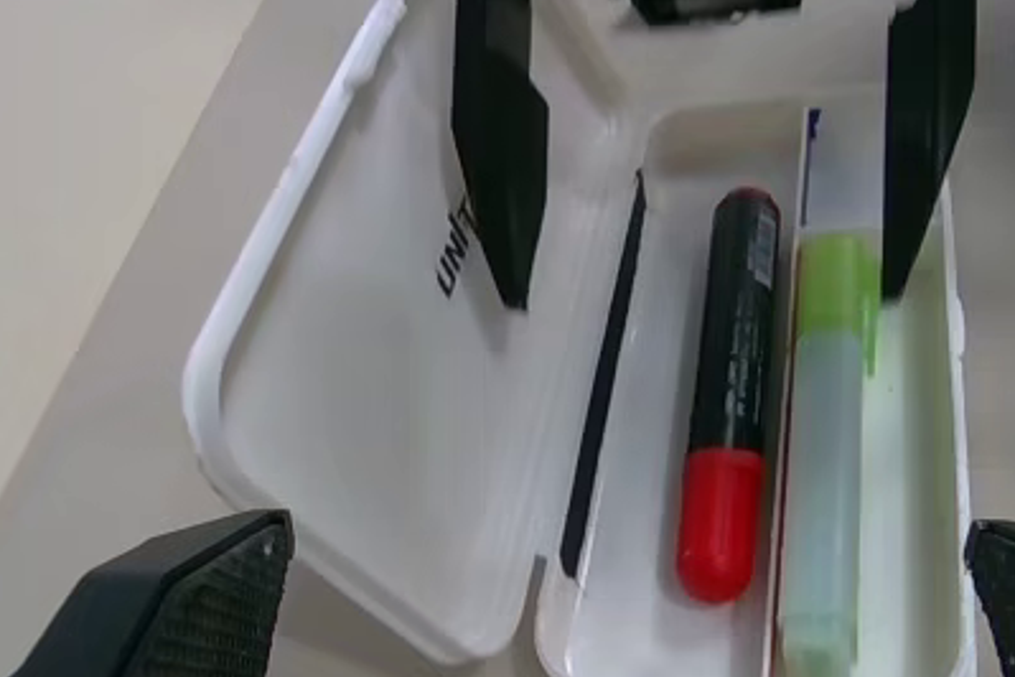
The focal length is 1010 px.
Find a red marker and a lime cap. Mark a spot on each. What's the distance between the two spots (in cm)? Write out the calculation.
Red marker: pixel (723, 484), depth ≈ 22.7 cm
Lime cap: pixel (840, 281), depth ≈ 25.0 cm
Difference in the image plane ≈ 6.0 cm
Depth difference = 25.0 − 22.7 = 2.3 cm
Straight-line distance = √(difference in the image plane² + depth difference²) = √(6.0² + 2.3²) = 6.4 cm
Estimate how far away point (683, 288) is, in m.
0.28
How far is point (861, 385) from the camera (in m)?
0.24
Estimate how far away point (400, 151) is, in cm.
20.8
